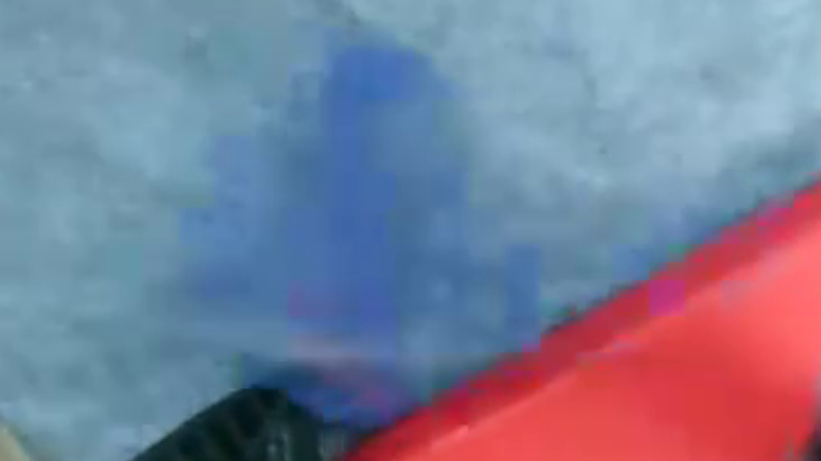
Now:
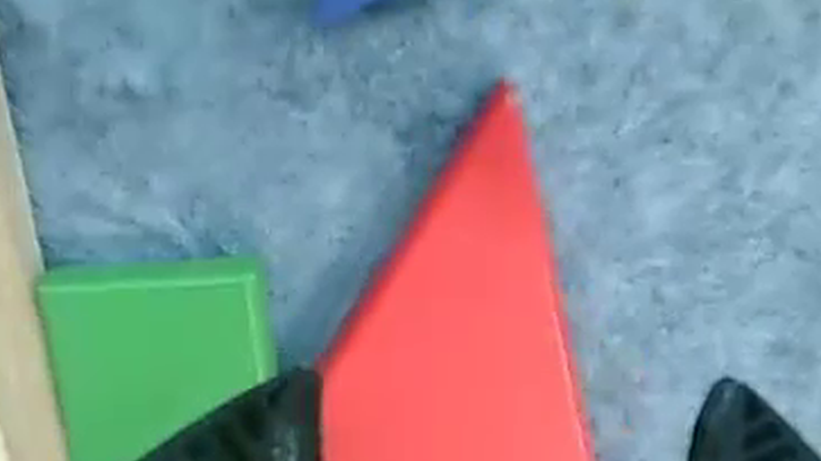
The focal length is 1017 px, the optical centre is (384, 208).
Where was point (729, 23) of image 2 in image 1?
out of view
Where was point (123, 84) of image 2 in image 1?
out of view
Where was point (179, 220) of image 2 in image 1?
out of view
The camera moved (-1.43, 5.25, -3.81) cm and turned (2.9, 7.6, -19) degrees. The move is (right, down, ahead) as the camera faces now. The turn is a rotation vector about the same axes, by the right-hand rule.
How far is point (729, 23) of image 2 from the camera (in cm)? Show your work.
In image 1: out of view, so can't triangulate
Depth ≈ 14.9 cm
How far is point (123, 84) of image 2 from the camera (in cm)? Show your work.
In image 1: out of view, so can't triangulate
Depth ≈ 15.5 cm
